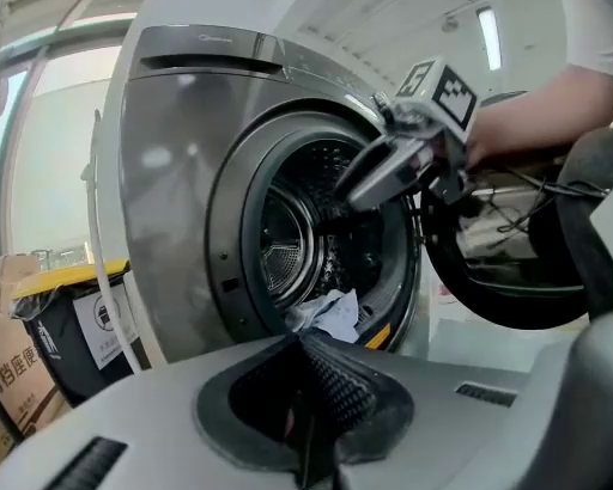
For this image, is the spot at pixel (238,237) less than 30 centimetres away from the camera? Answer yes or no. Yes
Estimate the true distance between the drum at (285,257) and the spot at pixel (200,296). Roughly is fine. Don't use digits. Fifty-eight centimetres
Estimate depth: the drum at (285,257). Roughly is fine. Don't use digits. Seventy-two centimetres
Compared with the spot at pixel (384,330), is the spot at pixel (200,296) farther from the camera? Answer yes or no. No
